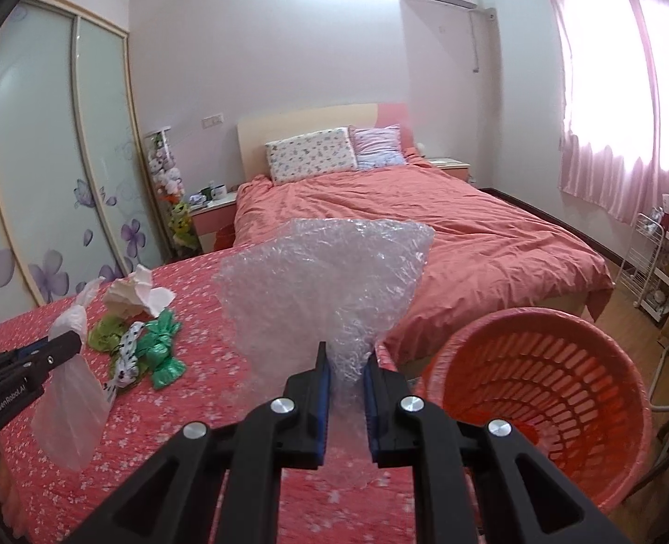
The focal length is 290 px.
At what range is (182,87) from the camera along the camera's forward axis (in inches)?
71.30

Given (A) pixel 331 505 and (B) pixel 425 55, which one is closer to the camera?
(A) pixel 331 505

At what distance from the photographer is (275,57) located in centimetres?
189.7

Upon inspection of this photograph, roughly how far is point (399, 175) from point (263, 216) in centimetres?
103.9

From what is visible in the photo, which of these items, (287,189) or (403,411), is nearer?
(403,411)

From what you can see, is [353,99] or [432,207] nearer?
[432,207]

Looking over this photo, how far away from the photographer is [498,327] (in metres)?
0.314

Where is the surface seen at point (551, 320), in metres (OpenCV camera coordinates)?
(0.286, 0.062, 0.295)

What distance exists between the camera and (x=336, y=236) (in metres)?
0.125

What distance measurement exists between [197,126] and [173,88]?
45.3 cm

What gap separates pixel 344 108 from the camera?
2.193 m

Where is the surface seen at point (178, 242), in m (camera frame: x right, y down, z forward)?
(-1.386, -0.268, 2.264)

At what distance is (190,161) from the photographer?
2150mm

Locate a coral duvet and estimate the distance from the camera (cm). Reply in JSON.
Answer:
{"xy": [472, 244], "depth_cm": 97.0}

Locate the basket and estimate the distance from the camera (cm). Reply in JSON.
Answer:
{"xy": [535, 387], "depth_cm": 34.0}

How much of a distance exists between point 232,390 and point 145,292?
0.238m

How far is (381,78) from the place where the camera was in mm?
2174

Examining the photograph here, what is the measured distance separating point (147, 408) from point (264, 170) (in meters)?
2.274

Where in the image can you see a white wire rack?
(651, 265)

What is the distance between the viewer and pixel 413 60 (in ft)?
6.979
